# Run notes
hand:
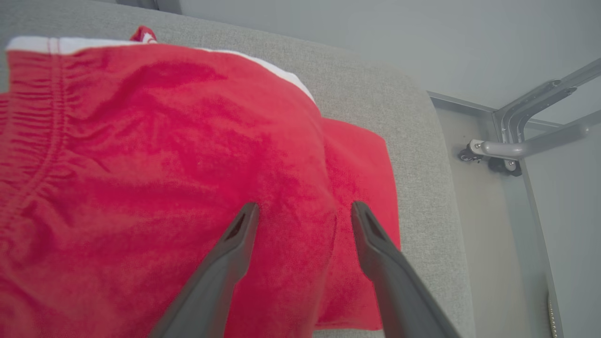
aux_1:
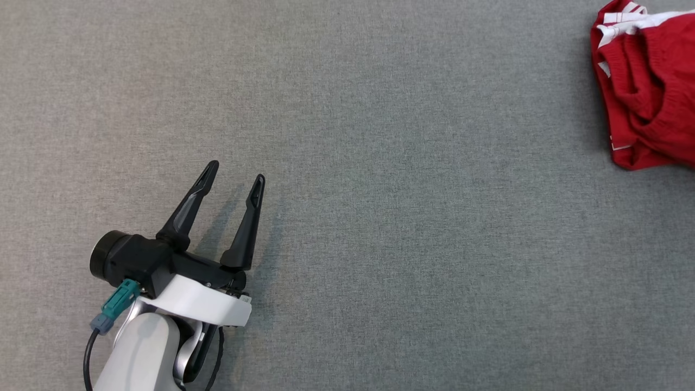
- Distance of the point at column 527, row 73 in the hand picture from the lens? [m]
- around 0.516 metres
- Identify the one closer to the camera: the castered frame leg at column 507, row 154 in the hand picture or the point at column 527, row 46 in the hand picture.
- the point at column 527, row 46 in the hand picture
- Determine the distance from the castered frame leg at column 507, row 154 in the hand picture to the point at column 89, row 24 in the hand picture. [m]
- around 0.935 metres
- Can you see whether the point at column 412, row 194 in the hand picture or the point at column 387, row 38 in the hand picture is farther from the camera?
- the point at column 387, row 38 in the hand picture
